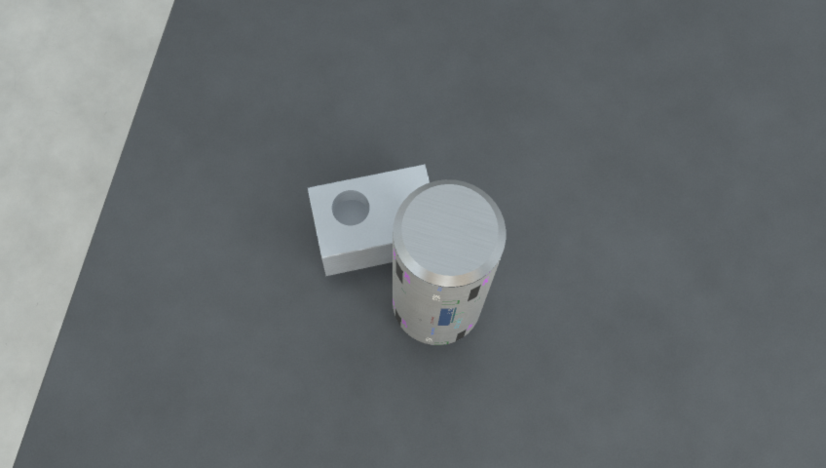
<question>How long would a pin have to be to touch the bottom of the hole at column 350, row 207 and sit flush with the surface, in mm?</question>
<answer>16</answer>
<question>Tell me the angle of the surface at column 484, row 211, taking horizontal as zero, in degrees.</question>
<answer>0</answer>
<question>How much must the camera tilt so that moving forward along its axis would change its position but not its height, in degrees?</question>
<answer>71</answer>
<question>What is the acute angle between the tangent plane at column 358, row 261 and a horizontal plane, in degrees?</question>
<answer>90</answer>
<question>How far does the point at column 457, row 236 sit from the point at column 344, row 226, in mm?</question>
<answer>120</answer>
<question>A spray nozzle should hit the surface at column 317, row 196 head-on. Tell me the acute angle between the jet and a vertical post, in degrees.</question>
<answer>0</answer>
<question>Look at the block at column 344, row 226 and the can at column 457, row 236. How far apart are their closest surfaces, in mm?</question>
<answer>4</answer>
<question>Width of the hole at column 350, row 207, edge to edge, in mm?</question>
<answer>22</answer>
